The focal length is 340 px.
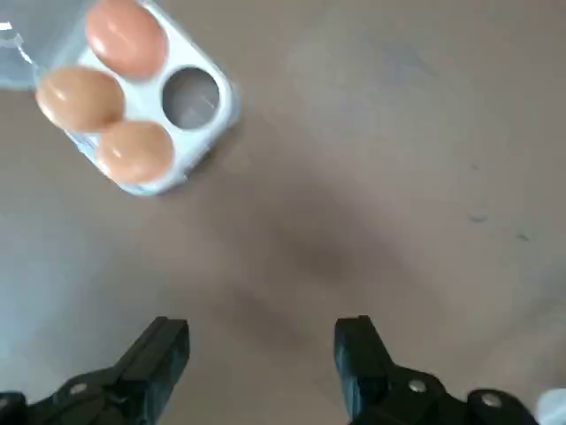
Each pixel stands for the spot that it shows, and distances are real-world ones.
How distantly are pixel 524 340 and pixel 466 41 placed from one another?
221 mm

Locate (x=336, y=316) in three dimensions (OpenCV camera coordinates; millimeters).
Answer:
(40, 79, 270)

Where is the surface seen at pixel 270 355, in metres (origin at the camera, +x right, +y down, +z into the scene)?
(-0.013, 0.116, 0.284)

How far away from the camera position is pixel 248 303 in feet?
0.91

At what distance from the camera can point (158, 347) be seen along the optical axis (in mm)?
106

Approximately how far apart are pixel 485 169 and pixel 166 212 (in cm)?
23.7

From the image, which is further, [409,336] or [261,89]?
[409,336]

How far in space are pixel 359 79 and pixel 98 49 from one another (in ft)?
0.53

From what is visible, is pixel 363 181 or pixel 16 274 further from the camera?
pixel 16 274

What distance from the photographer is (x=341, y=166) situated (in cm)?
24.8

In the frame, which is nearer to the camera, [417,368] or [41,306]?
[417,368]

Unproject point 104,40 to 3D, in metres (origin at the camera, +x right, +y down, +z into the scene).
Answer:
(-0.101, -0.098, 0.190)

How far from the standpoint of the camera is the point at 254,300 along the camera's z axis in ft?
0.91

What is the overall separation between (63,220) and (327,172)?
22.0 centimetres

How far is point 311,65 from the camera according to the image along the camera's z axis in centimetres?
23.7

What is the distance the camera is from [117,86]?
0.22 meters

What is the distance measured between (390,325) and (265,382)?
4.55 inches

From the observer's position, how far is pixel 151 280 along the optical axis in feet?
0.93

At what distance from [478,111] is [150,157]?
0.22 metres

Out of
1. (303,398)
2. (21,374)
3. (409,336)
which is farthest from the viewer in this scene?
(21,374)

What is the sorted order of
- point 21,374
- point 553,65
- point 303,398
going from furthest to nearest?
1. point 21,374
2. point 303,398
3. point 553,65

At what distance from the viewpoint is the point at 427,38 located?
0.23 meters

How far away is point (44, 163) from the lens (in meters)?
0.27
